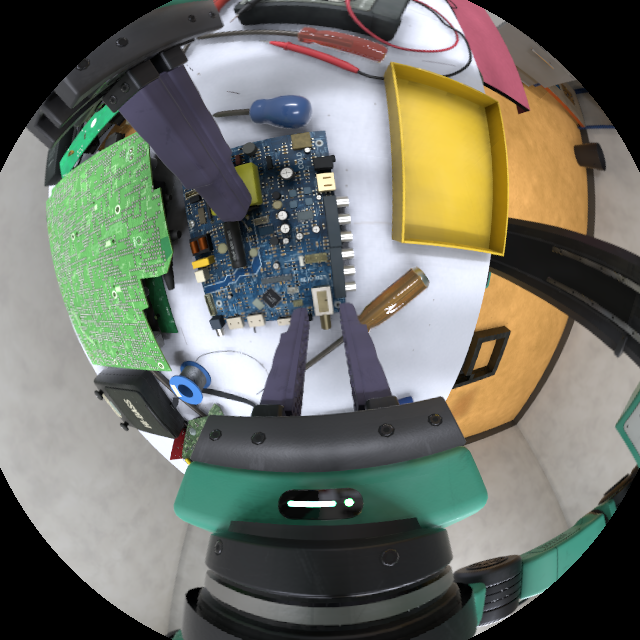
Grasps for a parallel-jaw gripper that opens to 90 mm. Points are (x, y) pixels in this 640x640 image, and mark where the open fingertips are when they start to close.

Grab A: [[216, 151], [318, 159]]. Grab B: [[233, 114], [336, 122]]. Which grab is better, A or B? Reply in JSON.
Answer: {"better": "B", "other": "misses"}

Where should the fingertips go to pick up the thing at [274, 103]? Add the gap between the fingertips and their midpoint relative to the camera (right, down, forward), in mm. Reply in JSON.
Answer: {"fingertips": [[234, 127], [332, 112]], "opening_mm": 77, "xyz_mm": [-29, -154, 107]}

